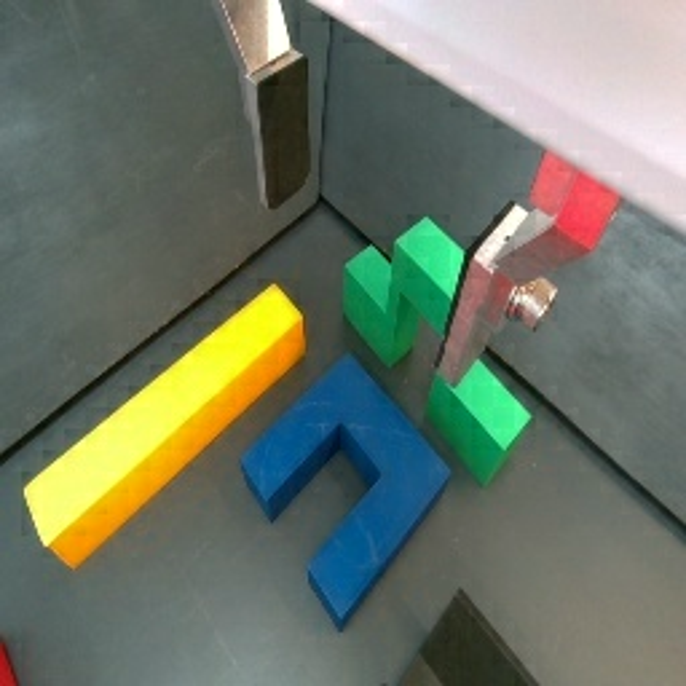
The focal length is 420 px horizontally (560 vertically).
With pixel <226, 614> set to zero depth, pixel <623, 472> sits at 1.8 inches.
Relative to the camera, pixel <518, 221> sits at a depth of 4.3 inches.
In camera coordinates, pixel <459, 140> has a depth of 14.3 inches.
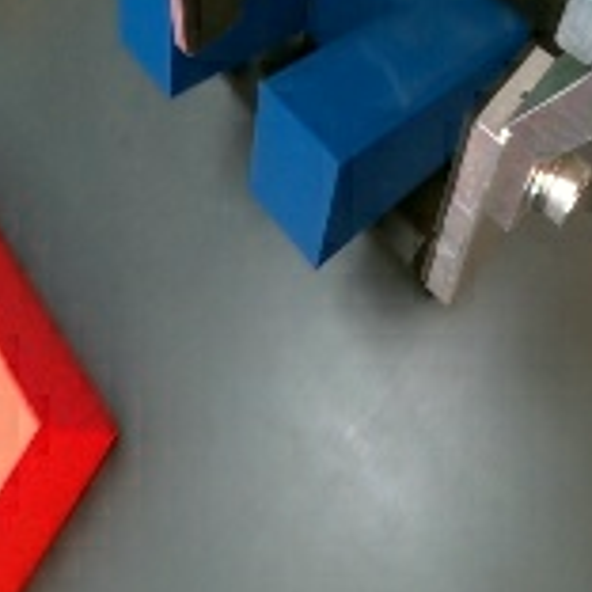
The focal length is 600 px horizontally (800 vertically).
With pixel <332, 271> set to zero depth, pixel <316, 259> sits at -3.0 inches.
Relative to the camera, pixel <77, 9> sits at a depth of 12.3 inches.
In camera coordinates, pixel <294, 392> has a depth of 9.5 inches.
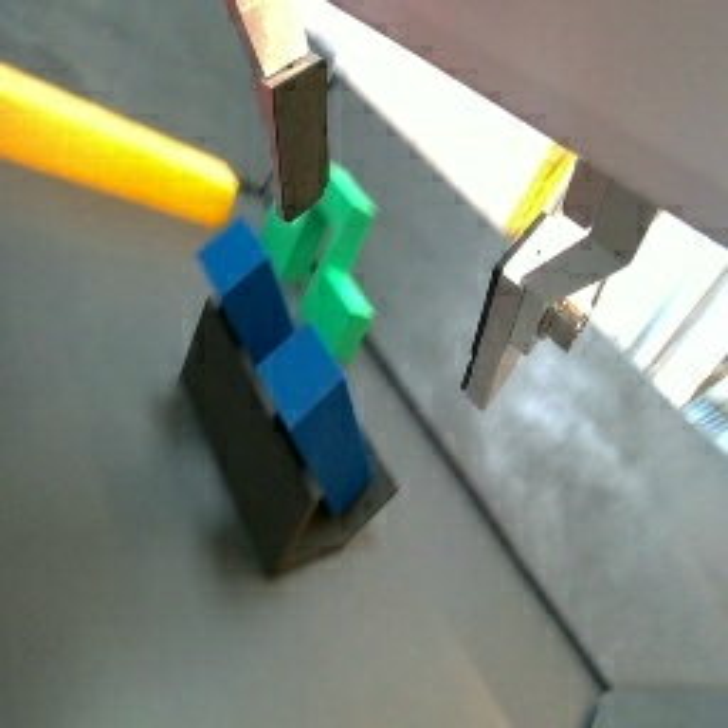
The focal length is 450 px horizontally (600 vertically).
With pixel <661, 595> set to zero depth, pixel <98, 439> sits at -5.2 inches.
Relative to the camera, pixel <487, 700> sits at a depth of 10.2 inches.
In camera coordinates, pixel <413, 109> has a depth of 25.3 inches.
